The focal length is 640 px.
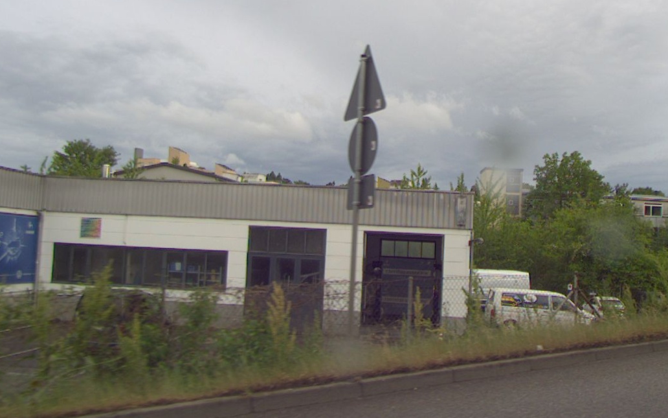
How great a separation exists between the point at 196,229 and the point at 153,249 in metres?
1.94

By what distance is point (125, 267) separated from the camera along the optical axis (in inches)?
1031

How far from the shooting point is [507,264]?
3989 cm

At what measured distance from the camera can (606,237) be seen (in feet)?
131

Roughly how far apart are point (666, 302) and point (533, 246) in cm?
3515

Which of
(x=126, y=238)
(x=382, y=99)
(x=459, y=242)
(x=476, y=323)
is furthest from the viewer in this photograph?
(x=126, y=238)

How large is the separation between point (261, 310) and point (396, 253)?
1146 inches

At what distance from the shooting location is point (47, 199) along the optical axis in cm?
2633

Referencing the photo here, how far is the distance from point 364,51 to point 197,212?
1981 cm

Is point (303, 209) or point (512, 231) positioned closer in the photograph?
point (303, 209)

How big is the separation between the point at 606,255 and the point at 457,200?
1937 centimetres

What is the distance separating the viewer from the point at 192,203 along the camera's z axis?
25.5 meters

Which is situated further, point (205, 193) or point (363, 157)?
point (205, 193)

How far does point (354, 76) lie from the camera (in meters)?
6.64

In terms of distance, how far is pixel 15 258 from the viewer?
2530 centimetres

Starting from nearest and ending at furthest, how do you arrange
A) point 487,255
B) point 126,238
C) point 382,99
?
point 382,99, point 126,238, point 487,255

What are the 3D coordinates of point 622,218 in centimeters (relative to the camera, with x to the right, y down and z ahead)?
(1930, 61, 4171)

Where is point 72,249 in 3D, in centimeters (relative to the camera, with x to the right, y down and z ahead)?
(-1155, 174, 2886)

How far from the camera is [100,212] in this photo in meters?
26.1

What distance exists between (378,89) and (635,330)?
4231 millimetres

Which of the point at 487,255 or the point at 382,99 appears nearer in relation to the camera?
the point at 382,99

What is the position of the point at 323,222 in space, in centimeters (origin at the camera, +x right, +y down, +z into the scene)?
(-40, 50, 2487)

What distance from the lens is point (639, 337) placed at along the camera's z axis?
7387mm
